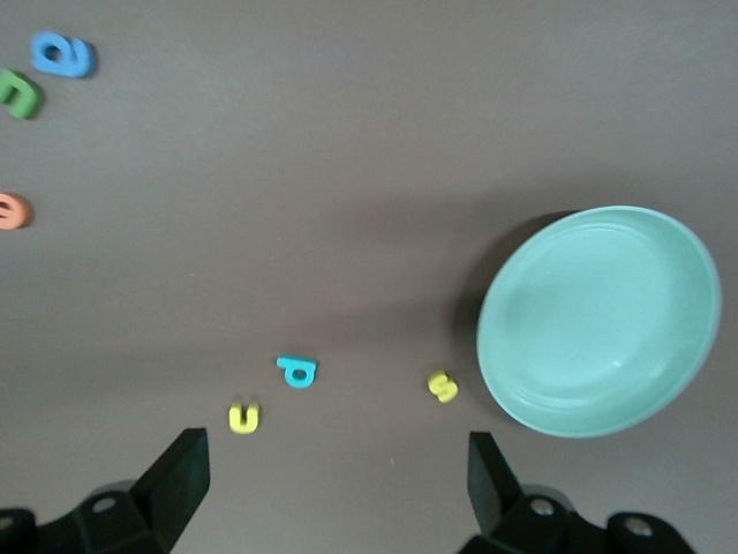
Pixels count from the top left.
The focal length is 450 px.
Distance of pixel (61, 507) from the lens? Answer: 38.5cm
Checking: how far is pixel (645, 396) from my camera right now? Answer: 37.8cm
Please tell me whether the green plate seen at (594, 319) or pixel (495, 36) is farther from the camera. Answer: the green plate seen at (594, 319)
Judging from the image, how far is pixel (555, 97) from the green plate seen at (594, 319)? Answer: 17.7cm
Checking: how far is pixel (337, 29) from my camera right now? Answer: 30.0cm
